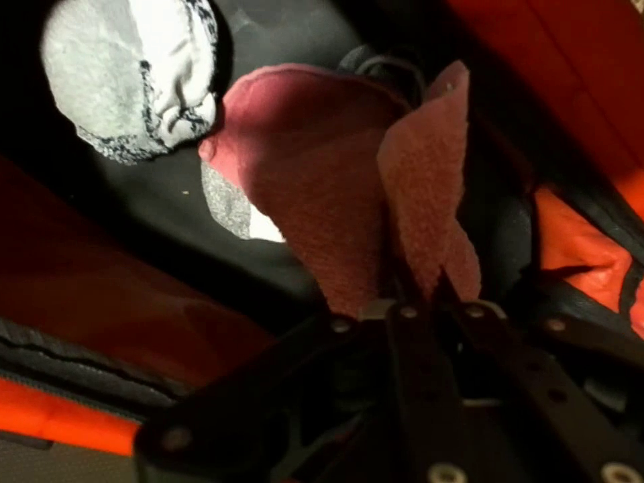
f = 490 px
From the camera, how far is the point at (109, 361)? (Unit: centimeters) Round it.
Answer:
I'd estimate 17 centimeters.
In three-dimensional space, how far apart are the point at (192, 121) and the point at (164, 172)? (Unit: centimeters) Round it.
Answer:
approx 7 centimeters
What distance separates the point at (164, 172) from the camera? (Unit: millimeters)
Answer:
The depth is 312 millimeters.
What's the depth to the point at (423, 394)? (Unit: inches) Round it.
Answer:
Roughly 3 inches from the viewpoint.
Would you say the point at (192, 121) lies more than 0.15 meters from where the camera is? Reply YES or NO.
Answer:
YES
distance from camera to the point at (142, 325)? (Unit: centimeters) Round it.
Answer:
The camera is 21 centimeters from the point at (142, 325).
